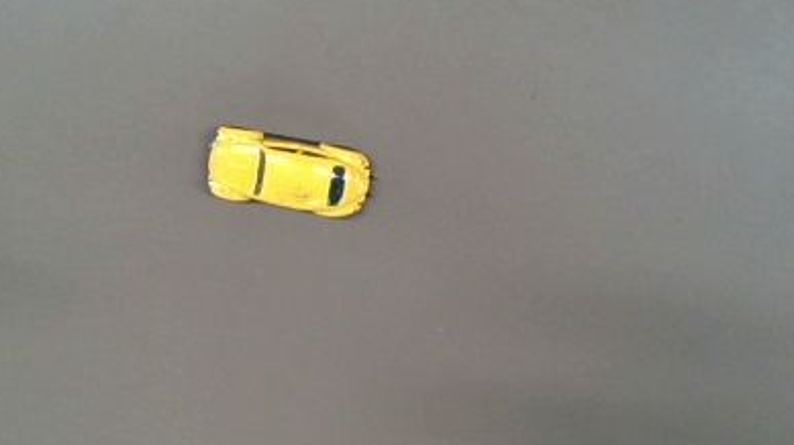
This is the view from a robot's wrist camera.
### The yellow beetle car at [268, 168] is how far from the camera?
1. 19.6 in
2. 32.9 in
1. 19.6 in

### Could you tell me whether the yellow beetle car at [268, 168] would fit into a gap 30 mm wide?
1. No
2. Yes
1. No

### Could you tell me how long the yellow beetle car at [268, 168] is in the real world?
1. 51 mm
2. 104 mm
2. 104 mm

